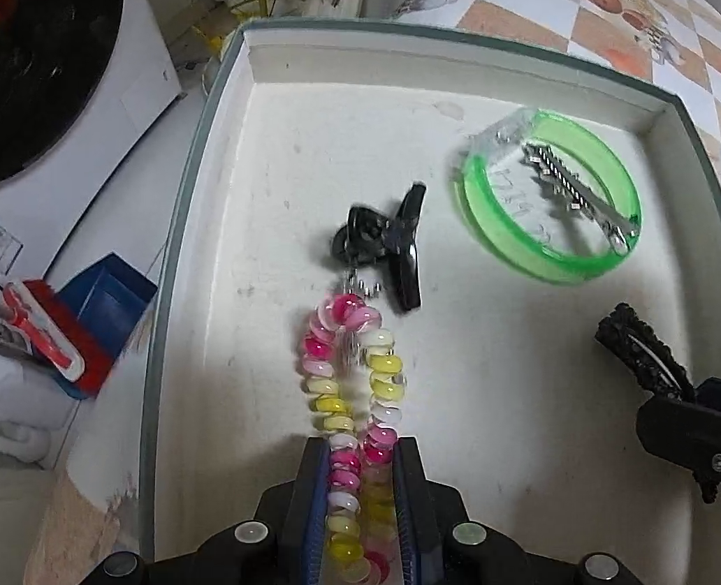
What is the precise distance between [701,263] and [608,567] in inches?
6.02

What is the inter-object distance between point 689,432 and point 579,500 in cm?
4.7

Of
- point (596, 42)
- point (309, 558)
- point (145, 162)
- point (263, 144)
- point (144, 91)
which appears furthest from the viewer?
point (145, 162)

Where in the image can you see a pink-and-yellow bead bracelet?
[353,393]

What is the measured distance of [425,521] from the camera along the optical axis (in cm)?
8.1

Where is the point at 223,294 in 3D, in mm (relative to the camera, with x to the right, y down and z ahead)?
(-47, 0, 143)

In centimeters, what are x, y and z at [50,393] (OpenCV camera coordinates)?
(-53.0, 15.6, 58.2)

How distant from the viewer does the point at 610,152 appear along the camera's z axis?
158 mm

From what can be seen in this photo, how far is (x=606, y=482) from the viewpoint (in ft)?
0.410

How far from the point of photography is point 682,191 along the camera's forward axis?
0.527ft

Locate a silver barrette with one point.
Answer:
(575, 187)

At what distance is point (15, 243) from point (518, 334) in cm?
83.0

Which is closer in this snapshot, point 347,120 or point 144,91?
point 347,120

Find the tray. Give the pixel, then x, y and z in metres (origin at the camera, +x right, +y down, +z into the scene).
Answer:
(287, 94), at (-0.032, -0.090, 0.178)

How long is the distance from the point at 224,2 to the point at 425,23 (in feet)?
3.953

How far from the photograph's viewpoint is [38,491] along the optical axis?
522 millimetres

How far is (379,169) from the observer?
0.536ft

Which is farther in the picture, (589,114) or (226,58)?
(589,114)

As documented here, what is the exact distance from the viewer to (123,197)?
0.816m

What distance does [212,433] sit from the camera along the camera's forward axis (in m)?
0.125
